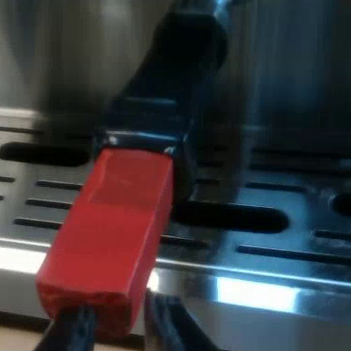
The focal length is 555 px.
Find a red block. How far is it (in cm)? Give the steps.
Pixel: (112, 229)
Edge pixels: (64, 223), (156, 253)
Apparent span = √((156 - 64)² + (253 - 223)²) = 97 px
Physical span ≈ 2.4 cm
Depth = focal length × physical span / apparent span = 555 × 2.4 / 97 = 13.7 cm
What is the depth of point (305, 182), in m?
0.284
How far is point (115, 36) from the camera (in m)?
0.309
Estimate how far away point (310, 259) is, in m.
0.245
